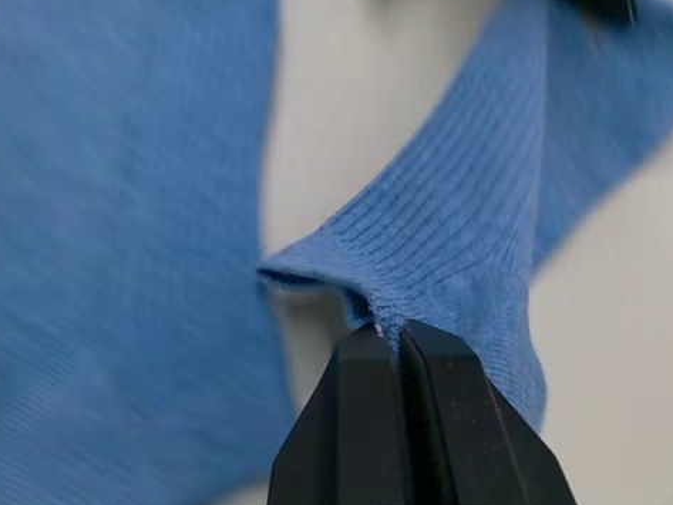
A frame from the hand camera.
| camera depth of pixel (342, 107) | 160mm |
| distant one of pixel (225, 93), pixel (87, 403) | Pixel (225, 93) |
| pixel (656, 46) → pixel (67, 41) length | 181mm |
